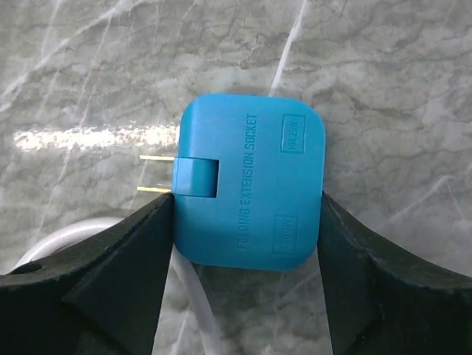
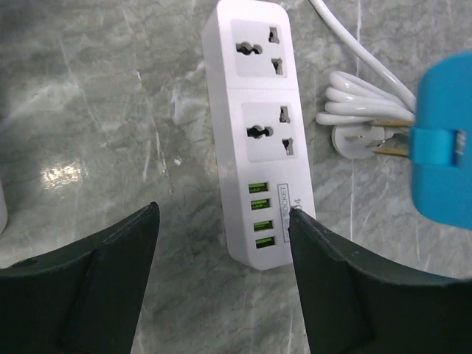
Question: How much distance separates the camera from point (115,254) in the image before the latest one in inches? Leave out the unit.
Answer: 3.6

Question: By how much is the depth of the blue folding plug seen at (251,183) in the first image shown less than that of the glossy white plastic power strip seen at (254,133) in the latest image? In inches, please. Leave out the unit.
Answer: 1.3

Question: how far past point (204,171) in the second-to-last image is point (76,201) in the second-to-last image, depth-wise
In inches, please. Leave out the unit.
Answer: 1.0

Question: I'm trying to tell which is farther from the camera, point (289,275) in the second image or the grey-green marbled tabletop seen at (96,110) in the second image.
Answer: point (289,275) in the second image

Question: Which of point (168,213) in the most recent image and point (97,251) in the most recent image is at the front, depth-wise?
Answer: point (97,251) in the most recent image

